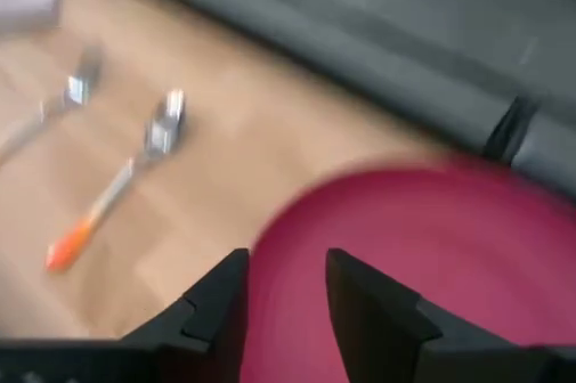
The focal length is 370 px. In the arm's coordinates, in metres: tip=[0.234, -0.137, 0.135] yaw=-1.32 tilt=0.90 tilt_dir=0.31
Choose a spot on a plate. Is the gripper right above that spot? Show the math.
Plate: at (438, 262)
Going straight down, the gripper lands at: (288, 353)
Gap right in the picture: about 0.109 m
Gap up in the picture: about 0.058 m
Picture right, in the arm's axes = (cos(yaw), sin(yaw)) = (cos(-1.32), sin(-1.32)) = (0.248, -0.969)
Picture up, in the arm's axes = (-sin(yaw), cos(yaw)) = (0.969, 0.248)
Move = gap right * picture right + gap up * picture up = 0.109 * (0.248, -0.969) + 0.058 * (0.969, 0.248) = (0.083, -0.091) m
Target = tip + move = (0.234, -0.137) + (0.083, -0.091) = (0.317, -0.228) m
Distance to move = sqrt(0.083^2 + (-0.091)^2) = 0.123 m
Lined up (within 0.02 m)? 0.123 >= 0.02, so no
